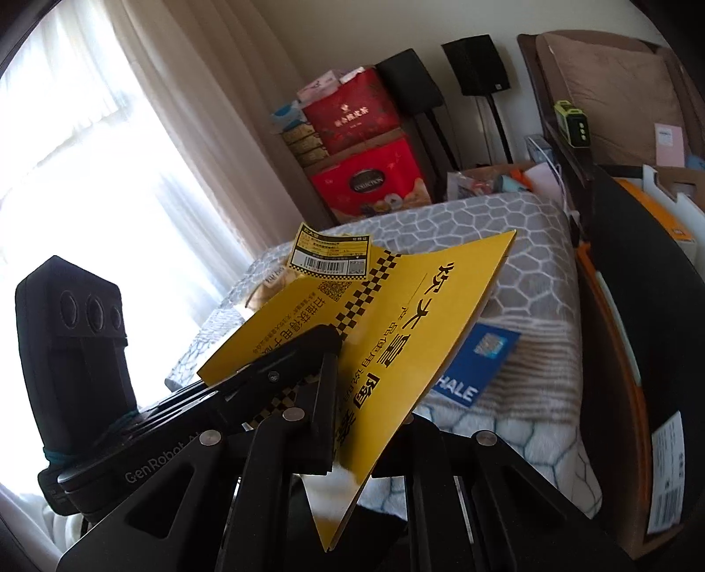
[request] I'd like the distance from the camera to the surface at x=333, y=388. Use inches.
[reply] 3.8 inches
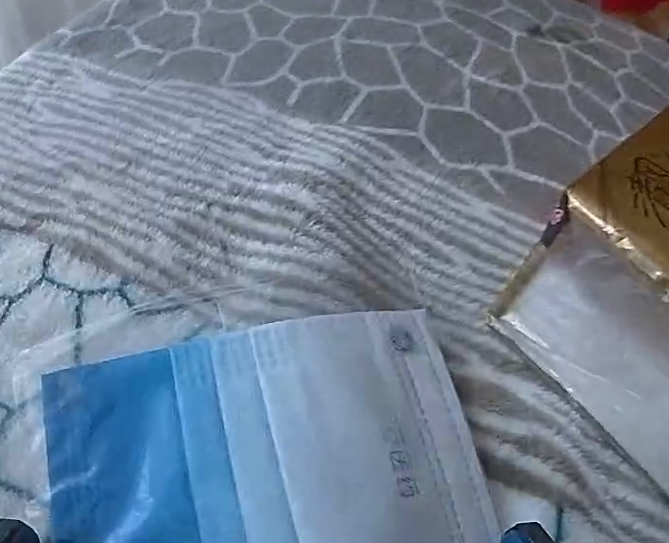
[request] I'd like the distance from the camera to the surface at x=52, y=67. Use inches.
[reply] 8.7 inches
